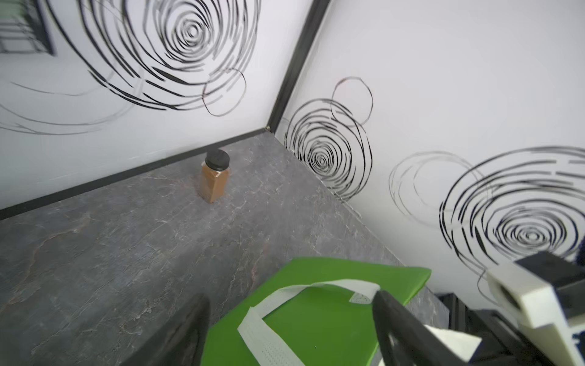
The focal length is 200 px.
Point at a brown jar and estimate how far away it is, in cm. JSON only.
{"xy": [214, 169], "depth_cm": 37.7}
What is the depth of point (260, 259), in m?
0.410
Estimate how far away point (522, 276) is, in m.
0.152
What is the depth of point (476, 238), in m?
0.493
